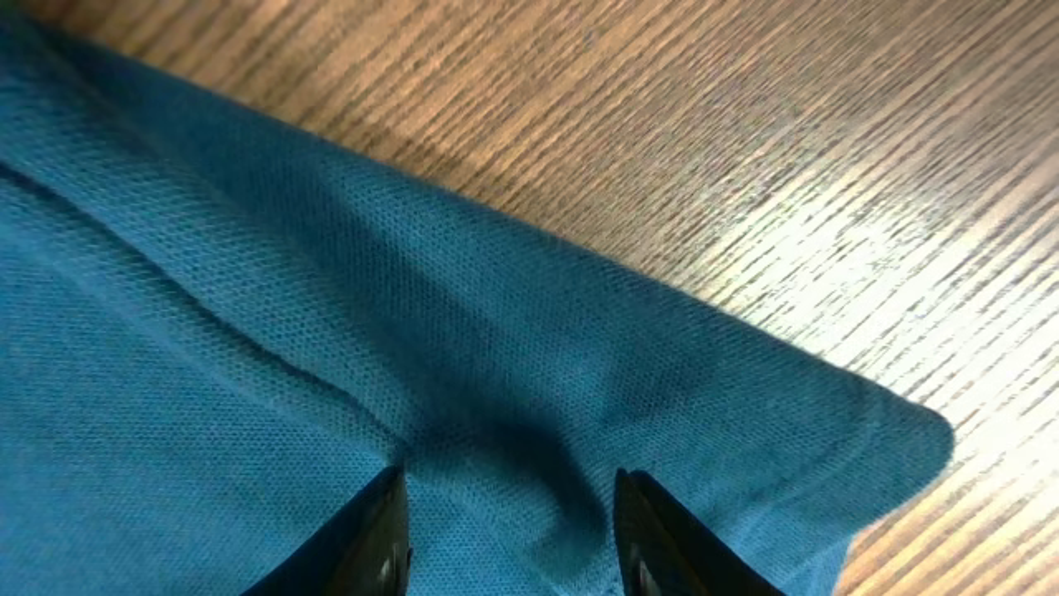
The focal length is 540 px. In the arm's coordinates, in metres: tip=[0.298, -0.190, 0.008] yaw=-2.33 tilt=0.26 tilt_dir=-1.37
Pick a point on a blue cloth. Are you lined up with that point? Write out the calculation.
Blue cloth: at (288, 323)
Where the gripper would land: (514, 457)
Offset right in the image ~ -0.040 m
Offset up in the image ~ 0.029 m
Image right, in the arm's axes = (cos(yaw), sin(yaw)) = (cos(-2.33), sin(-2.33)) = (-0.688, -0.725)
Image up, in the arm's axes = (-sin(yaw), cos(yaw)) = (0.725, -0.688)
Move = offset right * image right + offset up * image up = -0.040 * (-0.688, -0.725) + 0.029 * (0.725, -0.688) = (0.049, 0.009) m
Target = tip + move = (0.298, -0.190) + (0.049, 0.009) = (0.347, -0.181) m
Length of the move = sqrt(0.049**2 + 0.009**2) = 0.050 m
Lined up (within 0.02 m)? 0.050 >= 0.02, so no
